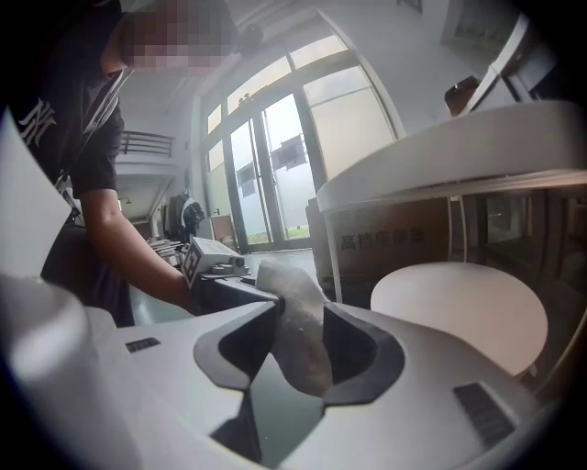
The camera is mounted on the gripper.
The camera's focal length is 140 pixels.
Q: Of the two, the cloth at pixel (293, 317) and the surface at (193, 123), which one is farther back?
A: Given the cloth at pixel (293, 317) and the surface at (193, 123), the farther one from the lens is the surface at (193, 123).
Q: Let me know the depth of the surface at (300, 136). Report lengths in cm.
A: Measured from the camera, the surface at (300, 136) is 166.7 centimetres away.
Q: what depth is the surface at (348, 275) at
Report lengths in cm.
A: Seen from the camera, the surface at (348, 275) lies at a depth of 69.0 centimetres.
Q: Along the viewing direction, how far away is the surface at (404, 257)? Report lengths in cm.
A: Seen from the camera, the surface at (404, 257) lies at a depth of 55.7 centimetres.
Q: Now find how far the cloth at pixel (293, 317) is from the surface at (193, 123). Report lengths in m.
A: Measured in 3D, the distance from the surface at (193, 123) to the cloth at pixel (293, 317) is 4.483 metres.
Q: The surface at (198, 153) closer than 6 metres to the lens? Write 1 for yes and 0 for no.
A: 1
